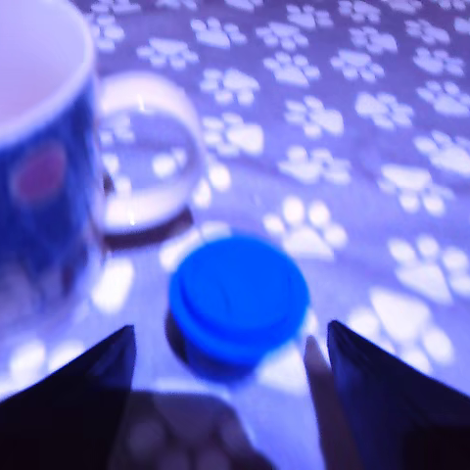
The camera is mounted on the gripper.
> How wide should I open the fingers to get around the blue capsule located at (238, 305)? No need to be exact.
35 millimeters
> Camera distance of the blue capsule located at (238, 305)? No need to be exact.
108 millimeters
